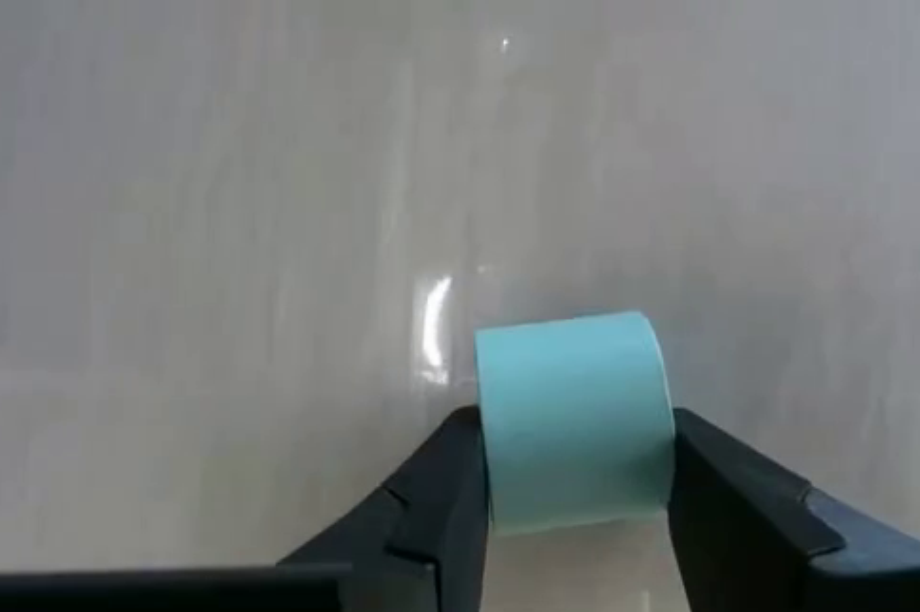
> will need to grip the mint-green block, how wide is it
I need it in inches. Tell me briefly.
Best guess: 1.2 in.
